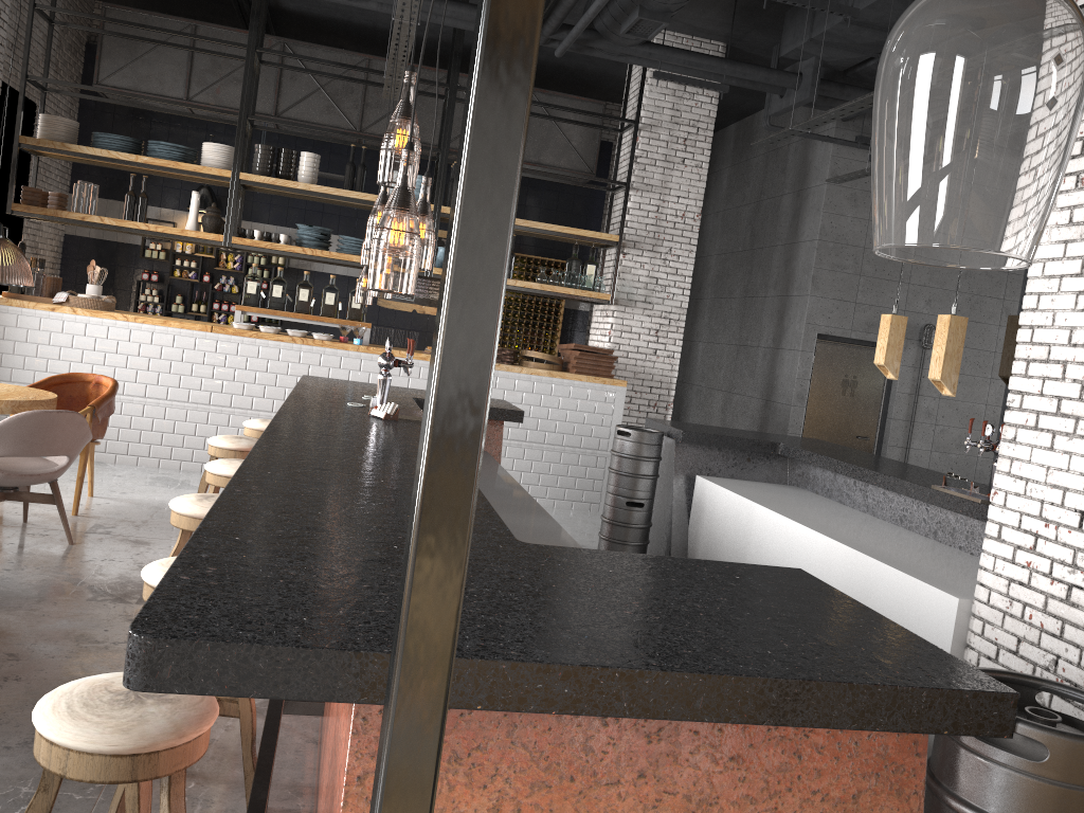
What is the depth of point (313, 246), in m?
9.194
